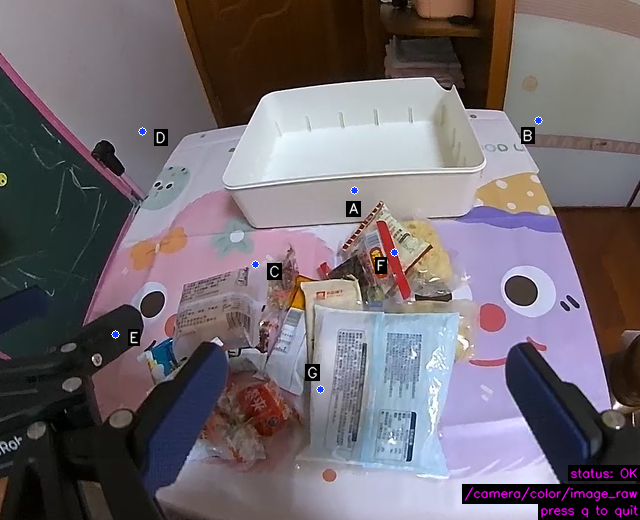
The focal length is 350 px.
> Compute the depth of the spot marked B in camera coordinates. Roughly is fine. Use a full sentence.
Measured from the camera, the spot marked B is 35 in away.
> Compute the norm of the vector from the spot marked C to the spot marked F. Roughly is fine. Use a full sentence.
The direct distance between the spot marked C and the spot marked F works out to 7 in.
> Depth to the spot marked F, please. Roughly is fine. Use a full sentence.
In camera coordinates, the spot marked F has a depth of 13 in.
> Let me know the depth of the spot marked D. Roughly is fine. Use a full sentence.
The spot marked D lies at roughly 46 in from the camera.
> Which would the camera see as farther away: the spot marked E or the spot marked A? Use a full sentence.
Of the spot marked E and the spot marked A, the one sitting further away is the spot marked A.
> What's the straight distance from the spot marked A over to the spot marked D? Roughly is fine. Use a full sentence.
The spot marked D lies at a distance from the spot marked A of about 45 in.
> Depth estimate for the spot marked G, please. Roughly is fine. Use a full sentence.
The z-distance from the camera to the spot marked G is 11 in.
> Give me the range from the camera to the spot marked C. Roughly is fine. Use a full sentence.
The spot marked C lies at roughly 17 in from the camera.
